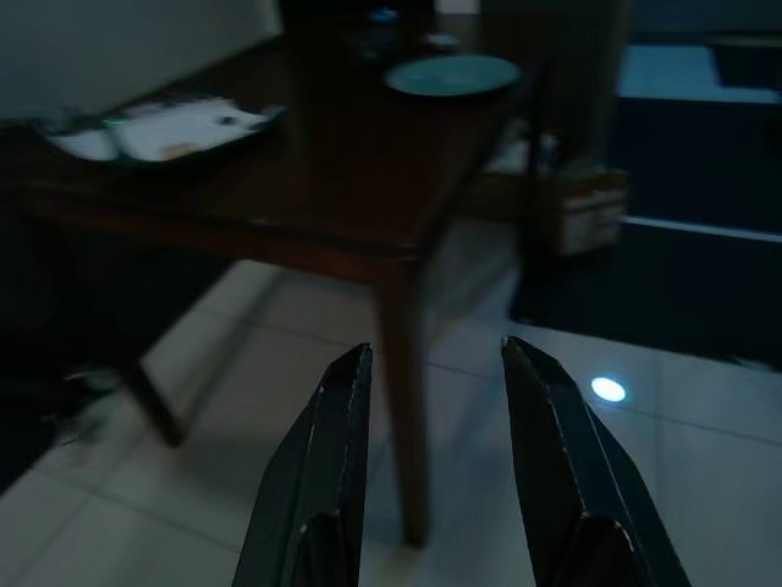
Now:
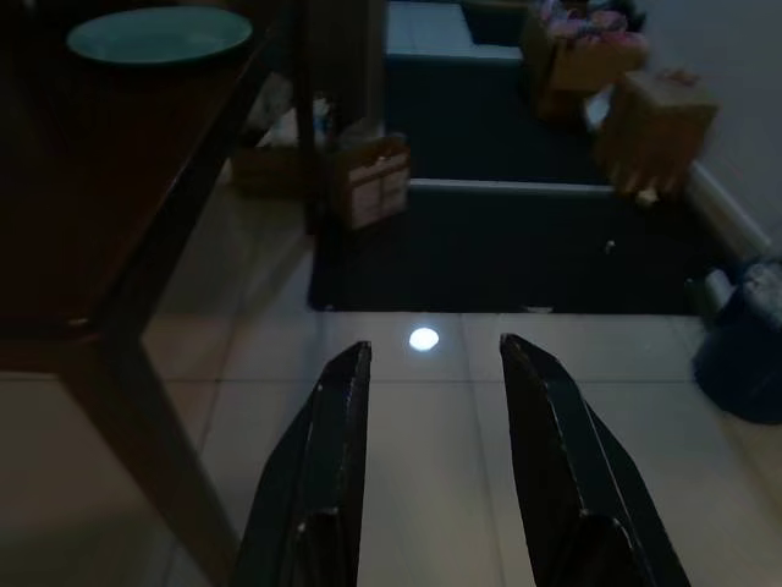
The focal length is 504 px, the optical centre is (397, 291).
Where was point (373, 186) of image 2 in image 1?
[586, 218]
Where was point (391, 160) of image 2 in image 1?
[609, 195]
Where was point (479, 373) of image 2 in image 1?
[672, 412]
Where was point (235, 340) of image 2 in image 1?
[440, 333]
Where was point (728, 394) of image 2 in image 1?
out of view
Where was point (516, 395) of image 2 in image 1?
on the gripper
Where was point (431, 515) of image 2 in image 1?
hidden
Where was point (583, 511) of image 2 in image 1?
on the gripper
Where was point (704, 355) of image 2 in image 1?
out of view
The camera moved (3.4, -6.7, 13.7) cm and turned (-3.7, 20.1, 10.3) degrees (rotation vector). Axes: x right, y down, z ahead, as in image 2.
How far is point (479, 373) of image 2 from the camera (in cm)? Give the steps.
In image 1: (672, 412)
Lens distortion: small
Without the rotation = (672, 412) rotated by (3.7, -20.1, -10.3) degrees = (483, 336)
Parallax in y = 336 - 373 = -37 px
Pixels from centre = 336 - 291 = 45 px
Depth = (focal length · move down - pixels from centre · move ahead) / parallax = (504 · (-6.7) - 45 · 13.7) / (-37) = (-3376.8 - 616.5) / (-37) = -3993.3 / (-37) = 107.9 cm
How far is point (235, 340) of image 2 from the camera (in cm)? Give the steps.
In image 1: (440, 333)
Lens distortion: small
Without the rotation = (440, 333) rotated by (3.7, -20.1, -10.3) degrees = (265, 309)
Parallax in y = 309 - 340 = -31 px
Pixels from centre = 309 - 291 = 18 px
Depth = (focal length · move down - pixels from centre · move ahead) / parallax = (504 · (-6.7) - 18 · 13.7) / (-31) = (-3376.8 - 246.6) / (-31) = -3623.4 / (-31) = 116.9 cm
